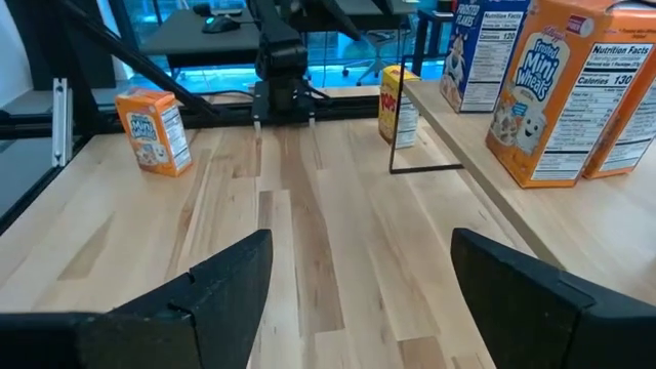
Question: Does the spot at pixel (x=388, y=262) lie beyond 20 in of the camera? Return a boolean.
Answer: false

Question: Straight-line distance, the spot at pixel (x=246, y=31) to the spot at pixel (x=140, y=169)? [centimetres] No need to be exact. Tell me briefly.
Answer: The spot at pixel (x=246, y=31) and the spot at pixel (x=140, y=169) are 69 cm apart.

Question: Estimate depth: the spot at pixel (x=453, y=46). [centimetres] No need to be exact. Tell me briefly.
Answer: The range from the camera to the spot at pixel (x=453, y=46) is 36 cm.

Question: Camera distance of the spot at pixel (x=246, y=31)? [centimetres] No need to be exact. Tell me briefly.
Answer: The camera is separated from the spot at pixel (x=246, y=31) by 105 cm.

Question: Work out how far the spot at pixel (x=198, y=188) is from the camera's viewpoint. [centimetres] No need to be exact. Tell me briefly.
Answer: The distance from the camera to the spot at pixel (x=198, y=188) is 49 cm.

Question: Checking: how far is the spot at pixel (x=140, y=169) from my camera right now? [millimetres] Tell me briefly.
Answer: Looking through the camera, the spot at pixel (x=140, y=169) is about 532 mm away.

